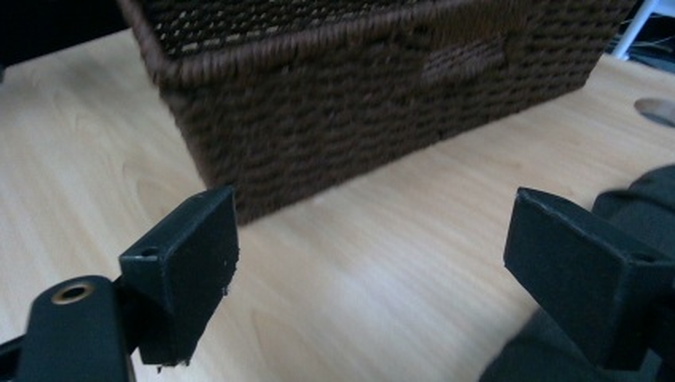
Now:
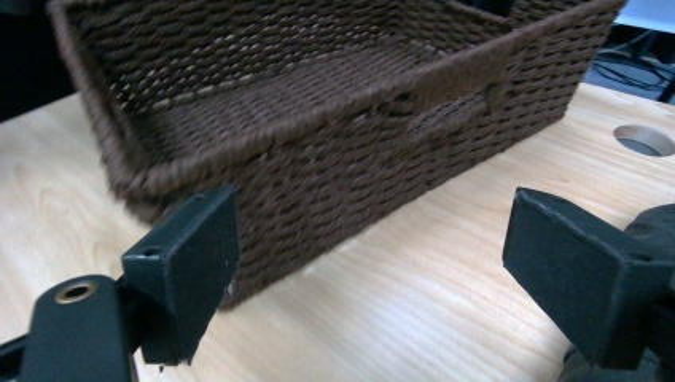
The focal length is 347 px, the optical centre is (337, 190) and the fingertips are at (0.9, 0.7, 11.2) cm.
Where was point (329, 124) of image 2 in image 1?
[349, 45]
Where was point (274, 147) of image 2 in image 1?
[296, 60]
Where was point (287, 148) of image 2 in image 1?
[307, 64]
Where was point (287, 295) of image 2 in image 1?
[297, 219]
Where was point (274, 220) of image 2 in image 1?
[290, 140]
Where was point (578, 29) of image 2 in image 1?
out of view
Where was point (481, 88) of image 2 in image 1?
[499, 35]
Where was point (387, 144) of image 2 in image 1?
[402, 79]
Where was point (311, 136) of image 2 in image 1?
[330, 55]
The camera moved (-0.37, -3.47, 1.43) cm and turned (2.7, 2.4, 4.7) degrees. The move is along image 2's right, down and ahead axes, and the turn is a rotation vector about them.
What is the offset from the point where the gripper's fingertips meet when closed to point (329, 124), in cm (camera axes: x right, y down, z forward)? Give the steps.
Same point in image 1: (349, 45)
Lens distortion: small
Corrected for the turn = (349, 45) rotated by (-2.7, -2.4, -4.7) degrees = (323, 64)
Disparity in y = 64 − 124 = -60 px
Pixels from centre = 64 − 190 = -126 px
Depth = (focal length × move down − pixels from centre × move ahead) / disparity = (347 × (-3.47) − (-126) × 1.43) / (-60) = (-1204.09 − (-180.18)) / (-60) = -1023.91 / (-60) = 17.1 cm
Right of the camera = (x − centre x) × depth / focal length = (329 − 337) × 17.1 / 347 = -0.4 cm
Down from the camera = (y − centre y) × depth / focal length = (124 − 190) × 17.1 / 347 = -3.3 cm
From the fingertips = (right, down, depth) − fingertips = (-0.4, -3.3, 17.1) − (0.9, 0.7, 11.2) = (-1.3, -4.0, 5.9) cm
Between the fingers? no
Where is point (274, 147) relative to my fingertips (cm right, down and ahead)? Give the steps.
Same point in image 1: (296, 60)
Lens distortion: small
Corrected for the turn = (296, 60) rotated by (-2.7, -2.4, -4.7) degrees = (272, 82)
Disparity in y = 82 − 147 = -65 px
Pixels from centre = 82 − 190 = -108 px
Depth = (focal length × move down − pixels from centre × move ahead) / disparity = (347 × (-3.47) − (-108) × 1.43) / (-65) = (-1204.09 − (-154.44)) / (-65) = -1049.65 / (-65) = 16.1 cm
Right of the camera = (x − centre x) × depth / focal length = (274 − 337) × 16.1 / 347 = -2.9 cm
Down from the camera = (y − centre y) × depth / focal length = (147 − 190) × 16.1 / 347 = -2.0 cm
From the fingertips = (right, down, depth) − fingertips = (-2.9, -2.0, 16.1) − (0.9, 0.7, 11.2) = (-3.8, -2.7, 4.9) cm
Between the fingers? no
